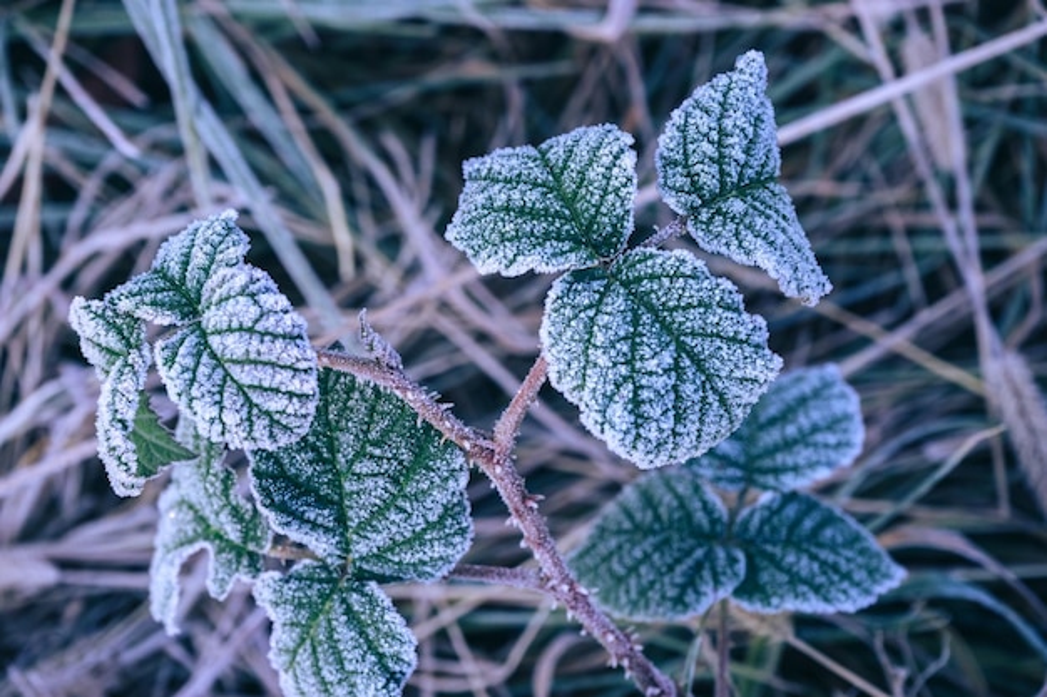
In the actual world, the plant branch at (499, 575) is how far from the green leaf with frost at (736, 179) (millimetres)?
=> The plant branch at (499, 575) and the green leaf with frost at (736, 179) sit about 100 millimetres from each other.
